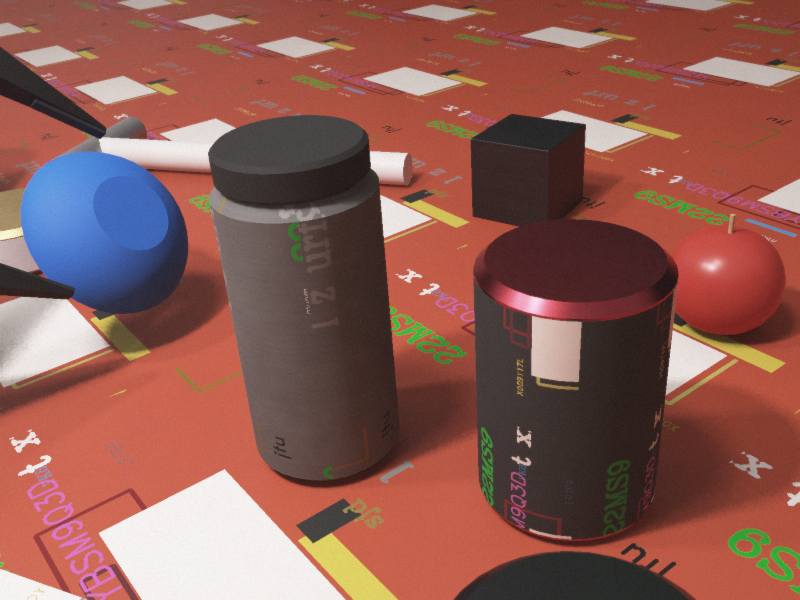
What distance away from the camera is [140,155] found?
0.72 metres

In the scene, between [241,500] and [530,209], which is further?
[530,209]

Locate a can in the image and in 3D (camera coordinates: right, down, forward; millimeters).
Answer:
[572,374], at (60, 26, 295)

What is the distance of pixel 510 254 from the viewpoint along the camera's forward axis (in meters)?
0.32

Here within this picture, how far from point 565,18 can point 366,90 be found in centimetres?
37.3

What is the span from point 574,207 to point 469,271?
0.12 m

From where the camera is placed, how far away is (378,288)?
13.64 inches

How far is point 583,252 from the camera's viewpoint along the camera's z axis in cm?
31.6

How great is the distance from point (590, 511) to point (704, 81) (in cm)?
64.6

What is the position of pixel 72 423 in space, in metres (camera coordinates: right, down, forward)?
(-0.165, 0.062, 0.429)

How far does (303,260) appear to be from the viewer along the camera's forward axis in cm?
31.8

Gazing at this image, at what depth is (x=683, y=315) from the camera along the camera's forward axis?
0.45m

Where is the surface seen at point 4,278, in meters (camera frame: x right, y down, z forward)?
(-0.187, -0.010, 0.403)

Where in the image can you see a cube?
(527,170)

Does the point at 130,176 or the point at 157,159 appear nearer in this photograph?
the point at 130,176

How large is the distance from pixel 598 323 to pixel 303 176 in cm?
11.5

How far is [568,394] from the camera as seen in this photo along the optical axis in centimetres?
30.0

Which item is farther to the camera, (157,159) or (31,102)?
(157,159)

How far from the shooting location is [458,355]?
1.506 ft
